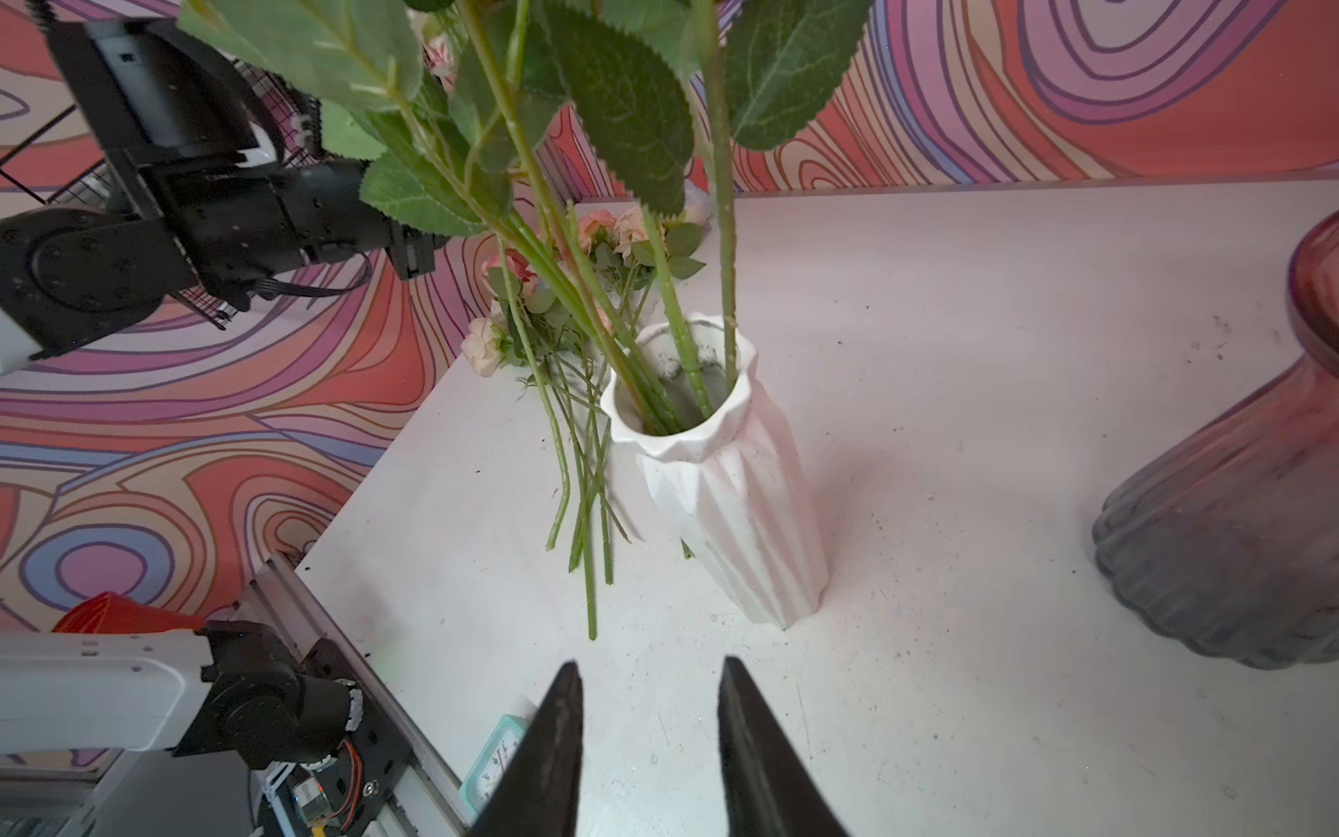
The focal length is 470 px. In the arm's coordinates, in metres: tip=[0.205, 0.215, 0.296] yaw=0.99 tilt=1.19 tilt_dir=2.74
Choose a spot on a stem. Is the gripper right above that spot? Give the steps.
Stem: at (685, 344)
Spot straight below the gripper: (811, 777)
Gap right in the image ~ 0.004 m
Gap up in the image ~ 0.140 m
Image right, in the arm's axes = (cos(yaw), sin(yaw)) = (cos(0.99), sin(0.99)) = (0.549, 0.836)
Image up, in the arm's axes = (-sin(yaw), cos(yaw)) = (-0.836, 0.549)
Move = gap right * image right + gap up * image up = 0.004 * (0.549, 0.836) + 0.140 * (-0.836, 0.549) = (-0.115, 0.080) m
Target = tip + move = (0.205, 0.215) + (-0.115, 0.080) = (0.090, 0.295) m
Length of the move = sqrt((-0.115)**2 + 0.080**2) = 0.140 m
Lined up (within 0.02 m)? 0.140 >= 0.02, so no
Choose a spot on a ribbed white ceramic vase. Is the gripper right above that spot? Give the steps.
Ribbed white ceramic vase: at (722, 472)
Spot straight below the gripper: (811, 777)
Gap right in the image ~ 0.008 m, ignoring height (the point only appears left of the landing spot because of the viewpoint)
Gap up in the image ~ 0.089 m
Image right, in the arm's axes = (cos(yaw), sin(yaw)) = (cos(0.99), sin(0.99)) = (0.549, 0.836)
Image up, in the arm's axes = (-sin(yaw), cos(yaw)) = (-0.836, 0.549)
Move = gap right * image right + gap up * image up = 0.008 * (0.549, 0.836) + 0.089 * (-0.836, 0.549) = (-0.070, 0.056) m
Target = tip + move = (0.205, 0.215) + (-0.070, 0.056) = (0.135, 0.271) m
Length of the move = sqrt((-0.070)**2 + 0.056**2) = 0.090 m
Lined up (within 0.02 m)? 0.090 >= 0.02, so no
